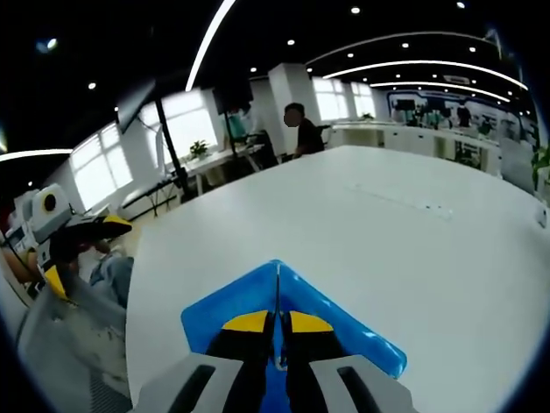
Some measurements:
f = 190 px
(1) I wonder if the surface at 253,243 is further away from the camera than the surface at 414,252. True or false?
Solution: True.
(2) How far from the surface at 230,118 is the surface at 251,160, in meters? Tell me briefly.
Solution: Roughly 0.64m in a straight line.
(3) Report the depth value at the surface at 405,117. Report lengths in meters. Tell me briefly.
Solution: About 3.55m.
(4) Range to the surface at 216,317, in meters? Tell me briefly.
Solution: Maybe 0.16m.
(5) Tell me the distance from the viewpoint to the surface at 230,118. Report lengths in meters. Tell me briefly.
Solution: Close to 1.73m.
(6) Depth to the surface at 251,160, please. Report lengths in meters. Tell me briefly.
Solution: Approximately 2.23m.
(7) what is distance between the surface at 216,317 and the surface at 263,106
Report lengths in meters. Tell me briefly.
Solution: Around 4.74m, point to point.
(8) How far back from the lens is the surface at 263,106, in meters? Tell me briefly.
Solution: 4.12m or so.
